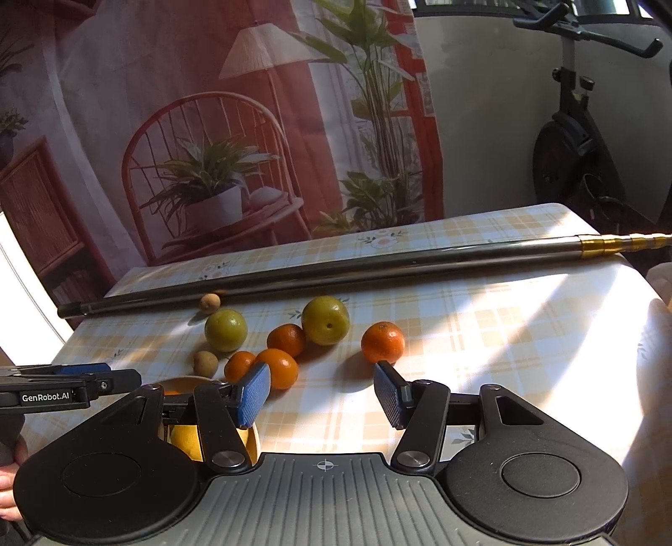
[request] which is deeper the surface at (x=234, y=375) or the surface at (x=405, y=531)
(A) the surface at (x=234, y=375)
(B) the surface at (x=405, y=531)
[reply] (A)
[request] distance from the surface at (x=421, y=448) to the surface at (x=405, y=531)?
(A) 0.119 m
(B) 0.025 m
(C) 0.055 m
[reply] (B)
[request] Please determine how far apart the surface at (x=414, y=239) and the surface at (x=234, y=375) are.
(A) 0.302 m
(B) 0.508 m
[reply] (A)
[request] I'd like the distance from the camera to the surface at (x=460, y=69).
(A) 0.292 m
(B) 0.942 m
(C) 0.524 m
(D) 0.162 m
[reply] (B)
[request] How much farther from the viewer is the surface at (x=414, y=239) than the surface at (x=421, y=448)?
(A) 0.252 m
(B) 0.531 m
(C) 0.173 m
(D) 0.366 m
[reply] (D)
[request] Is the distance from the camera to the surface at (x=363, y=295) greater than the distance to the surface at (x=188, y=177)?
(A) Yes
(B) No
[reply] (B)
